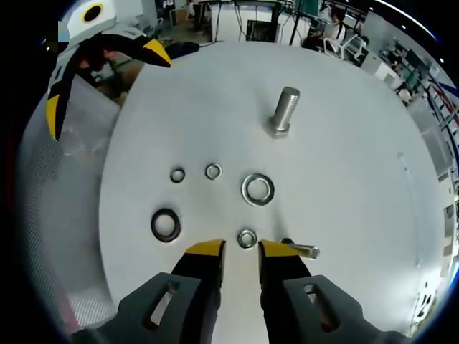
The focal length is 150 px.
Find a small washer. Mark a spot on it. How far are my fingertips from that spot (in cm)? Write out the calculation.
Where the fingertips would meet: at (239, 244), depth ~ 12.5 cm
Small washer: at (247, 238), depth ~ 13.8 cm
Ahead = object depth - fingertip depth = 13.8 - 12.5 = 1.3 cm
Right of the fingertips ~ 0.8 cm
Down from the fingertips ~ -0.1 cm
Distance = sqrt(ahead**2 + right**2 + down**2) = sqrt(1.3**2 + 0.8**2 + (-0.1)**2) = 1.5 cm
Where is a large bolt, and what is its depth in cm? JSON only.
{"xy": [282, 111], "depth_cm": 15.0}
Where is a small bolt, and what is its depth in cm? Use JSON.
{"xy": [303, 250], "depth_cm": 8.9}
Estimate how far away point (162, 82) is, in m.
0.235
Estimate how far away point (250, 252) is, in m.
0.132
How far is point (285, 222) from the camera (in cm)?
14.4
